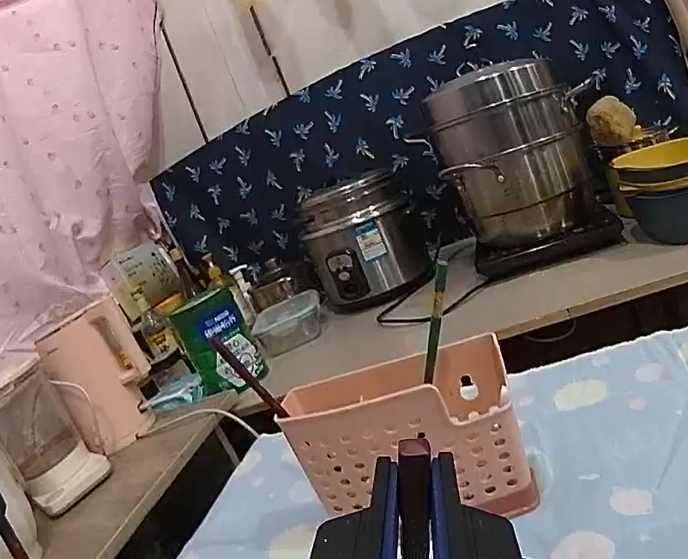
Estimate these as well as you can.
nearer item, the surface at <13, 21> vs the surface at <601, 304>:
surface at <601, 304>
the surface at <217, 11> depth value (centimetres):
138.1
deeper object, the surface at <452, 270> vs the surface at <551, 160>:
surface at <452, 270>
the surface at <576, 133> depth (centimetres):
87.0
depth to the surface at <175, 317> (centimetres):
92.1
